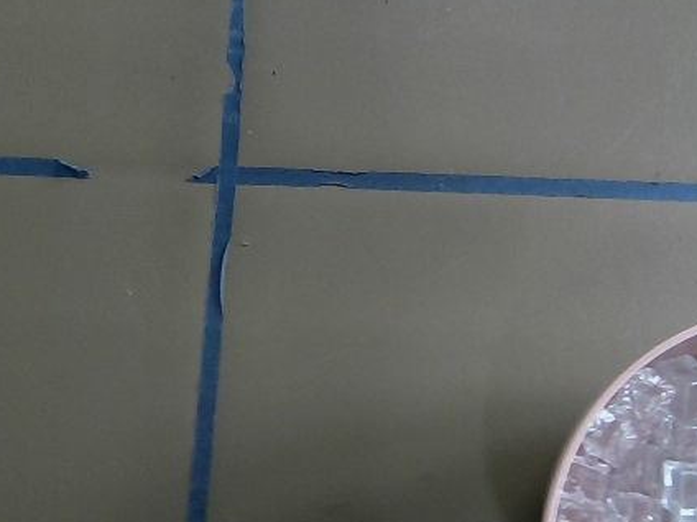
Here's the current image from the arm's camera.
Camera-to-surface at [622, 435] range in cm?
33.5 centimetres
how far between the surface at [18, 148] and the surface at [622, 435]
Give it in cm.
34.3 centimetres
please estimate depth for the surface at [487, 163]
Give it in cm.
41.0 centimetres
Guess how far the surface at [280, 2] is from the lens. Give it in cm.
42.7 centimetres
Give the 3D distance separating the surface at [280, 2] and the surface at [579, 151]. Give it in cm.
18.5 centimetres
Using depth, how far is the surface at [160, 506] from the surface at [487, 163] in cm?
24.8 centimetres
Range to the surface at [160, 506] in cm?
39.6 centimetres
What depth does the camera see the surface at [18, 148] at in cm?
42.4 centimetres
